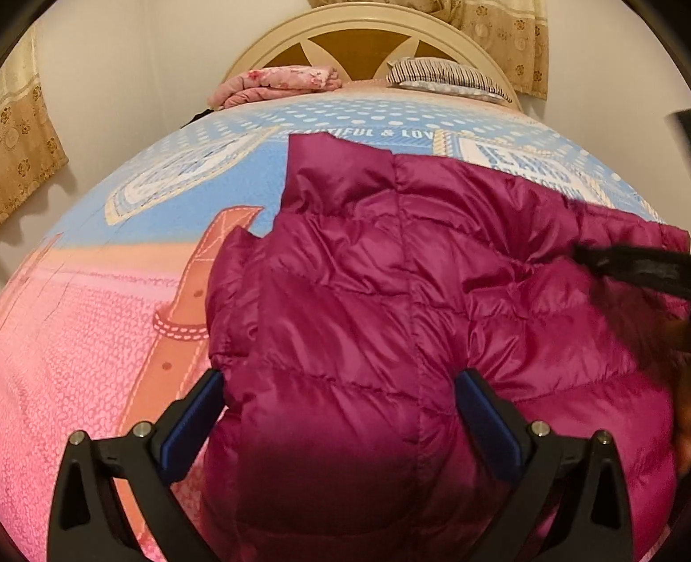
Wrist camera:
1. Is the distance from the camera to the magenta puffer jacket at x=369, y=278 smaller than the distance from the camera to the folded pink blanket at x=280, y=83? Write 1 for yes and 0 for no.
1
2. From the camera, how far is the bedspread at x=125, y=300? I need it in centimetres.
16.9 cm
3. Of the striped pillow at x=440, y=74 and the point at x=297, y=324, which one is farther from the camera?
the striped pillow at x=440, y=74
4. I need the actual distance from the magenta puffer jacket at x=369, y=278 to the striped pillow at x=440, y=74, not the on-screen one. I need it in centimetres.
137.2 cm
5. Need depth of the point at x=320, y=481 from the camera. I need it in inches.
2.8 in
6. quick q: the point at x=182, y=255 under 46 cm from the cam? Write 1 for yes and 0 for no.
1
